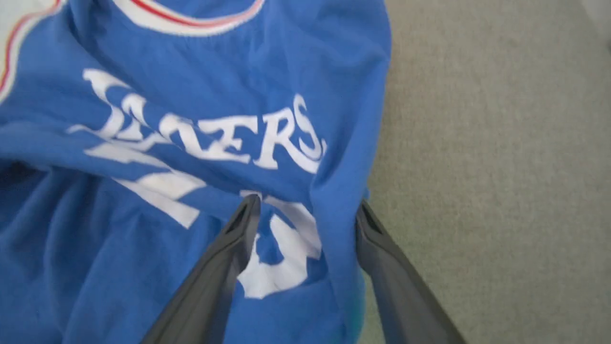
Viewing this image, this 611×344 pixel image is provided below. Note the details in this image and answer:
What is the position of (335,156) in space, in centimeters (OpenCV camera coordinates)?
(1.5, -0.6, 11.0)

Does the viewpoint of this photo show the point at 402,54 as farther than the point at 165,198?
Yes

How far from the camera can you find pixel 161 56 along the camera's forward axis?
0.151m

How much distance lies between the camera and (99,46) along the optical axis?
15.0 cm

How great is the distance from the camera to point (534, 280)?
0.130 metres

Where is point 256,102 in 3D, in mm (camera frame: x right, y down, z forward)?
(-29, -42, 145)

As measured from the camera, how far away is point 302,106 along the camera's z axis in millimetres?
121

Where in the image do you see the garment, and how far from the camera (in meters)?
(142,214), 0.129 meters

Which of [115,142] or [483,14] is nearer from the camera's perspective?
[115,142]

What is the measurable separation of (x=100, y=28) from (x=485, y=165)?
0.269 meters

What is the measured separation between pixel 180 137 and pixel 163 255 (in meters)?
0.063

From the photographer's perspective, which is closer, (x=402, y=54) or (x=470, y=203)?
(x=470, y=203)

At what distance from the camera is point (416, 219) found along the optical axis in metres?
0.136

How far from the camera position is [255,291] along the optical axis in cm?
11.9

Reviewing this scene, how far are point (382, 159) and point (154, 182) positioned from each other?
127mm

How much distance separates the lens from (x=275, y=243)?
121 millimetres

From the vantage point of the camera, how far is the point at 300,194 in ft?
0.423

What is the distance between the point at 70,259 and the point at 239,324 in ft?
0.311
